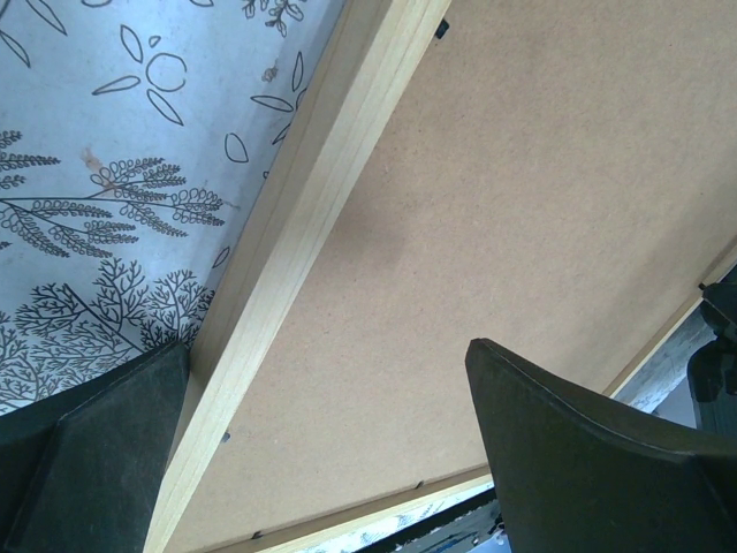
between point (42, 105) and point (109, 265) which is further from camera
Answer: point (109, 265)
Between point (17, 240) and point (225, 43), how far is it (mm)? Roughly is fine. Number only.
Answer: 61
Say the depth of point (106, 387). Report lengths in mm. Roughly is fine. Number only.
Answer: 97
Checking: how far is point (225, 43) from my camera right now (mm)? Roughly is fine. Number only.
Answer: 103
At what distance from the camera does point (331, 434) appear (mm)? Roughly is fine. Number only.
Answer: 216
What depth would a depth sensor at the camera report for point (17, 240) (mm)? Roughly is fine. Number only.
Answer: 101
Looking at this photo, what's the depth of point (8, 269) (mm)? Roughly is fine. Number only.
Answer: 103
